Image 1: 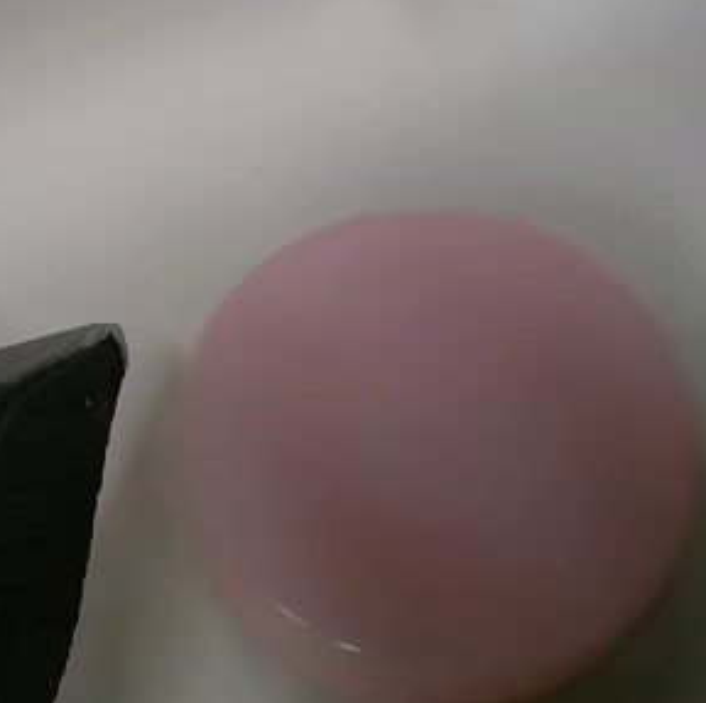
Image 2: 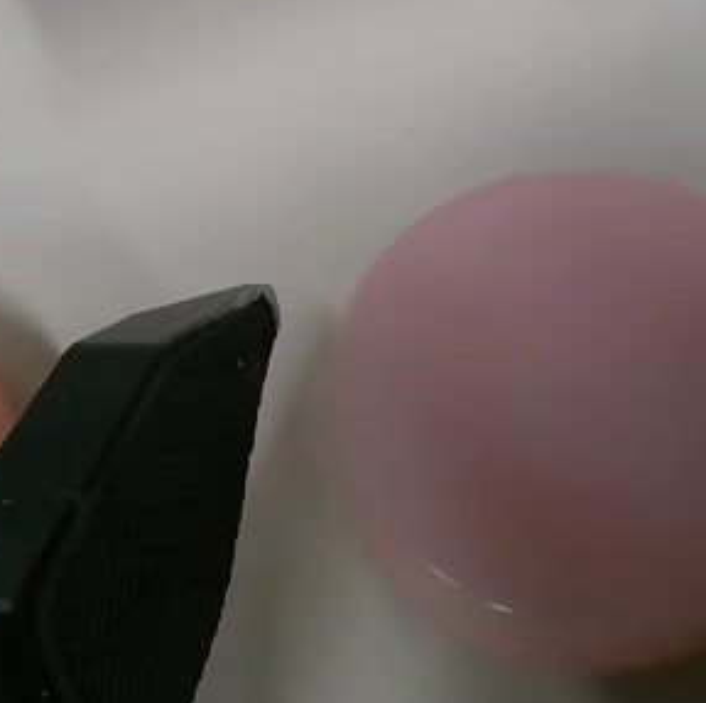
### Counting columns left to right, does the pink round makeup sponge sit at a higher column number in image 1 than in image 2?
no

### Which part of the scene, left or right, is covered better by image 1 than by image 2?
right

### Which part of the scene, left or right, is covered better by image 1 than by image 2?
right

